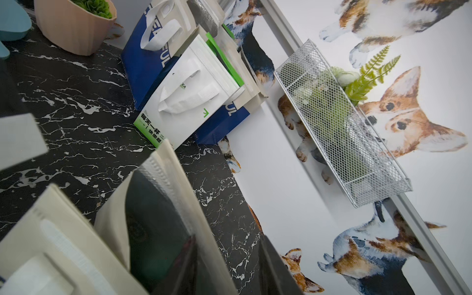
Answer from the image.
the white handle strap near (153,44) offset left or right (metres; positive means right)	-0.183
the bag near (199,84) gripper-relative location (metres; count right and down and forward as positive)	[-0.065, -0.048, +0.299]
